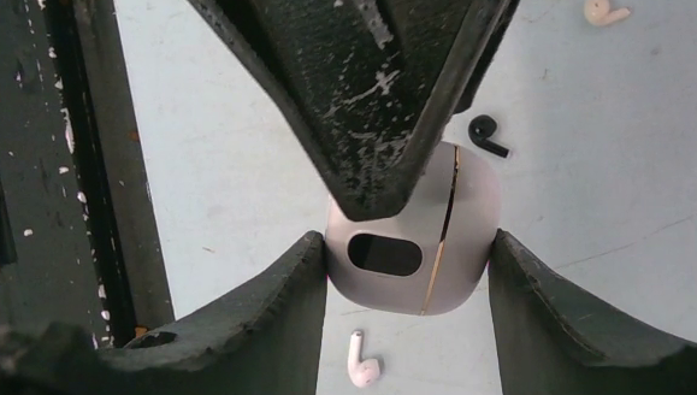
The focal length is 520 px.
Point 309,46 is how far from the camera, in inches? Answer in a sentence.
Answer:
Its depth is about 3.2 inches.
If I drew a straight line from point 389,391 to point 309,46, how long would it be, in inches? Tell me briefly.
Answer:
About 10.9 inches apart.
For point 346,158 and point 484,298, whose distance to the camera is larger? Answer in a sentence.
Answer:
I think point 484,298.
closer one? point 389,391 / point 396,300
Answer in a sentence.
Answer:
Point 396,300 sits closer.
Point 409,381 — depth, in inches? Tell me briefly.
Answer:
Roughly 12.5 inches.
